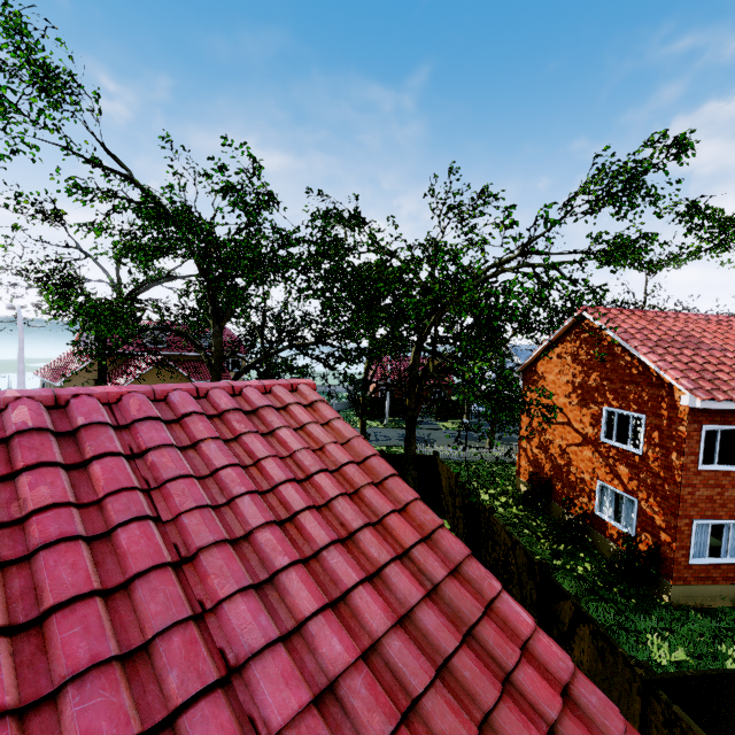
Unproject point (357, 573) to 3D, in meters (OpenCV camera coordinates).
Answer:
(-0.10, 2.12, 3.78)

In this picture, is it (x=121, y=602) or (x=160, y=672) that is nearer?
(x=160, y=672)

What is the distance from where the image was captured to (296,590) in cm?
336

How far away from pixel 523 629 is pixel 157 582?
3860mm

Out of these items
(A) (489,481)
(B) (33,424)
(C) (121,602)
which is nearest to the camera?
(C) (121,602)

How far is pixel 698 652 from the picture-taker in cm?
976

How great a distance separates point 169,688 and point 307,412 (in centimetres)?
383

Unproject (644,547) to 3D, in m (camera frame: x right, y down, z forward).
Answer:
(9.53, 6.18, 12.63)

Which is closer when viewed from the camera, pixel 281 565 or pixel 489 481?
pixel 281 565

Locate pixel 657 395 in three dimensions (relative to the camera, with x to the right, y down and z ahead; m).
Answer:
(9.80, 0.95, 12.41)

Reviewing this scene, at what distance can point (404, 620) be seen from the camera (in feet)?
12.2

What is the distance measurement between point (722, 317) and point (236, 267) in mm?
20593

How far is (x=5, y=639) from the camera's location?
7.61 ft

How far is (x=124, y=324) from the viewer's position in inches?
542

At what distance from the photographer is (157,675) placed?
98.5 inches

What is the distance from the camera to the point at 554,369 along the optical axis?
1828cm

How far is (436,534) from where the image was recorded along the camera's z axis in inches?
192

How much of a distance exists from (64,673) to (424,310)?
7.37 metres

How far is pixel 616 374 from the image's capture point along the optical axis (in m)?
14.3

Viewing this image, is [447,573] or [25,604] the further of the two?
[447,573]

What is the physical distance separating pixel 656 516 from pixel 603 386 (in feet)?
16.3

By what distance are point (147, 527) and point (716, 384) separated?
15173mm

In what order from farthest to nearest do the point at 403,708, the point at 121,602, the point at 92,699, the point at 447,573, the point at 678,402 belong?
the point at 678,402 > the point at 447,573 > the point at 403,708 > the point at 121,602 > the point at 92,699
